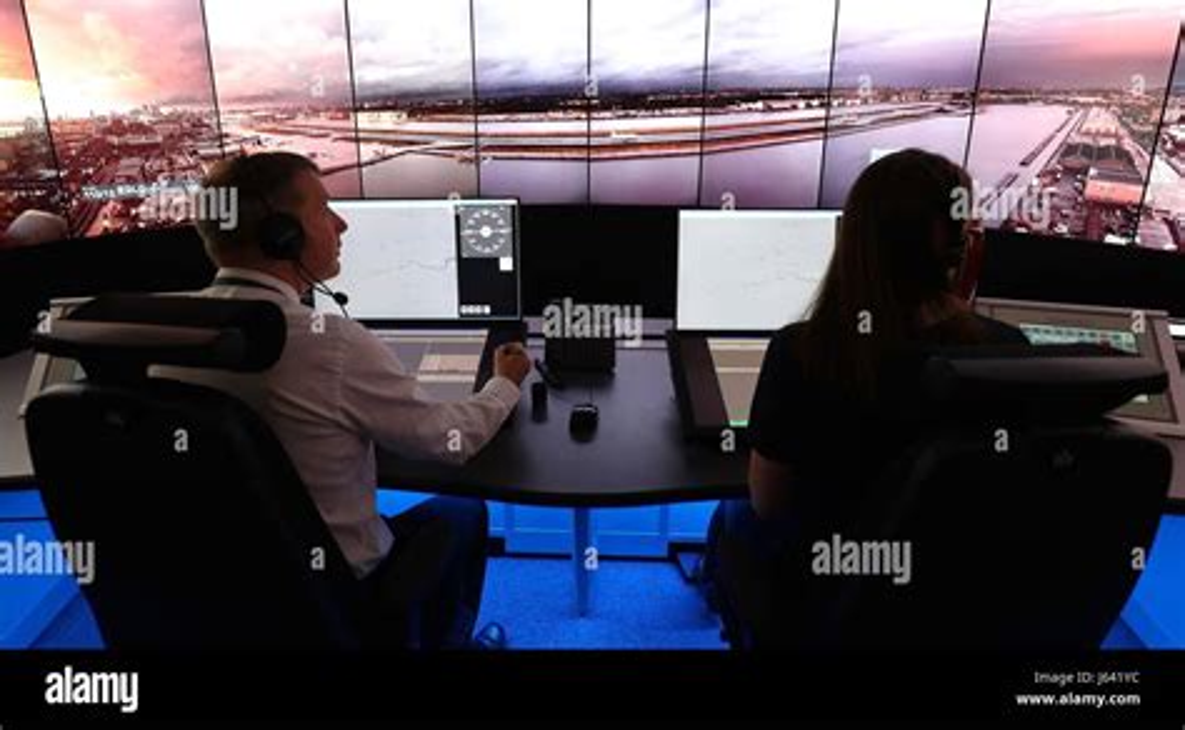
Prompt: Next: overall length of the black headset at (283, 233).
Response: 1.2 ft

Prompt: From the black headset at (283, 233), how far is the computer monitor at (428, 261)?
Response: 2.4 ft

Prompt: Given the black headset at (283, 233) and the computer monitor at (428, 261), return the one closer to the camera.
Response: The black headset

